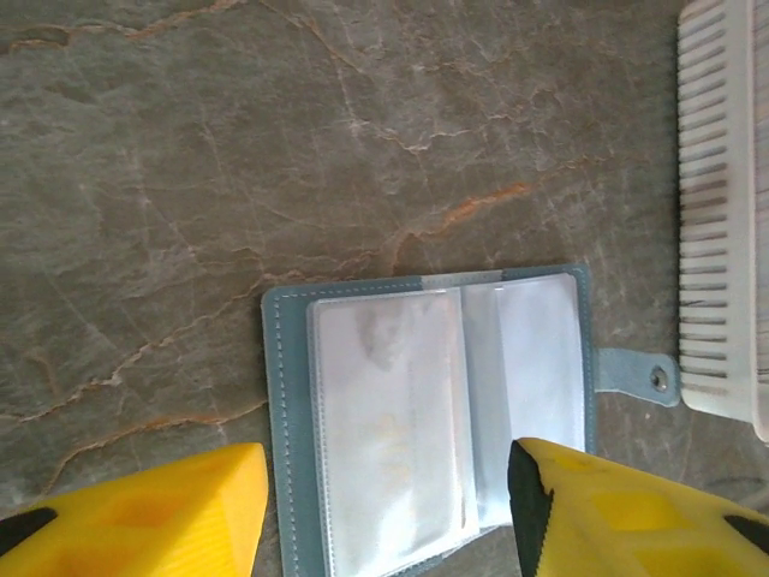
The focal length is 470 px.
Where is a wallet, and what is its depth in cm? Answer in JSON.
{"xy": [406, 381], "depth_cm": 15.9}
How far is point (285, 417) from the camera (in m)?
0.140
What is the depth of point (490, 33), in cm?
20.2
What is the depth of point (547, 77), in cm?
22.2
